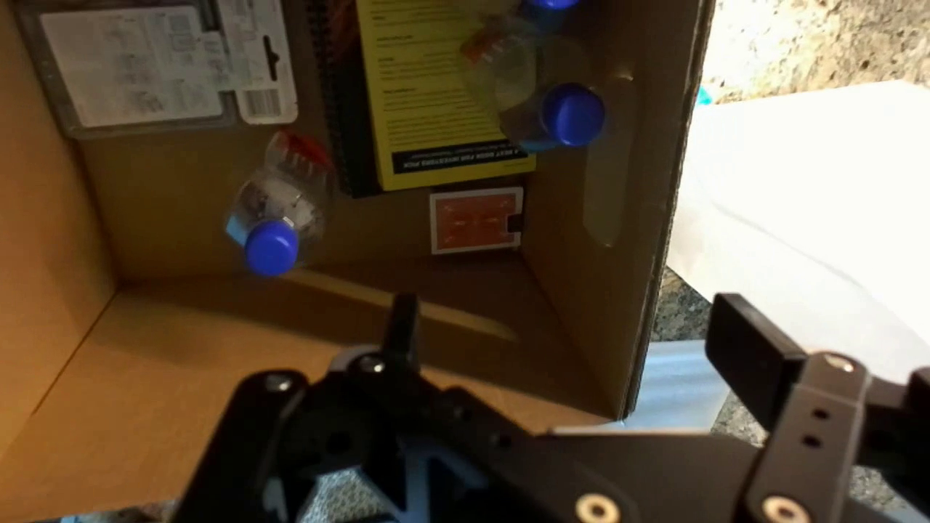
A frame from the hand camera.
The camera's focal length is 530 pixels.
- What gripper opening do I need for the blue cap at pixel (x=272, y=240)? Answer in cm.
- 3.0 centimetres
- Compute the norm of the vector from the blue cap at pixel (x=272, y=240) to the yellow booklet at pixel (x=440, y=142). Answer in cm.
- 18.8 centimetres
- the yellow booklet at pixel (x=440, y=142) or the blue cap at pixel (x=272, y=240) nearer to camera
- the blue cap
